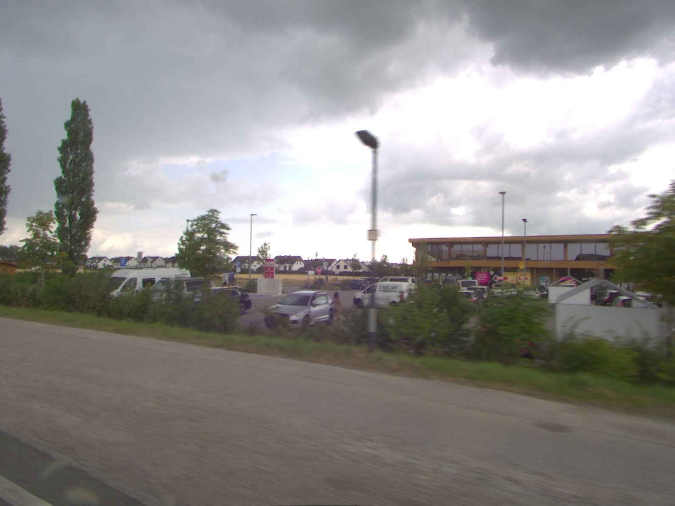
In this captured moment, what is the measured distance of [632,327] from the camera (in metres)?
11.8

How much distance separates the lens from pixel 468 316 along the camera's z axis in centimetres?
1089

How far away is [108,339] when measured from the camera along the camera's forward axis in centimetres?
948

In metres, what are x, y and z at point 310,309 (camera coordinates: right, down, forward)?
(-1.20, 2.39, 18.17)

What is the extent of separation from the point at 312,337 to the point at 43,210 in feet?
64.8

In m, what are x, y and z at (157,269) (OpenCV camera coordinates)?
(-11.36, 0.99, 25.62)

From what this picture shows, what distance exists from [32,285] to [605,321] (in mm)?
24744

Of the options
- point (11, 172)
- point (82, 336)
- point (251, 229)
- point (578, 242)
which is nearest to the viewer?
point (82, 336)

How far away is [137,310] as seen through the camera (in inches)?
680

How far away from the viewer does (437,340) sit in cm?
1029

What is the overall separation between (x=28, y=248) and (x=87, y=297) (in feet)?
30.0

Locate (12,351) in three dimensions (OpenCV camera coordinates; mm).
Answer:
(-6275, 1823, 7687)

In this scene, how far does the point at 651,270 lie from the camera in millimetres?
9644

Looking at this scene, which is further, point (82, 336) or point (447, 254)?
point (447, 254)

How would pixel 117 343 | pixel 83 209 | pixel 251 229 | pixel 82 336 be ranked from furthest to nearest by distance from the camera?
pixel 251 229, pixel 83 209, pixel 82 336, pixel 117 343

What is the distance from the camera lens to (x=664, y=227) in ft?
32.0

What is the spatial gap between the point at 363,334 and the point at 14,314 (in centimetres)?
1203

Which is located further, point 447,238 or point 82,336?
point 447,238

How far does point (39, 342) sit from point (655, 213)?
557 inches

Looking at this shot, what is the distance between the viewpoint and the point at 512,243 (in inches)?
2686

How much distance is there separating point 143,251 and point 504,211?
2986 centimetres

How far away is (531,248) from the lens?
2637 inches

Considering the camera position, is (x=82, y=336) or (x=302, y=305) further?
(x=302, y=305)
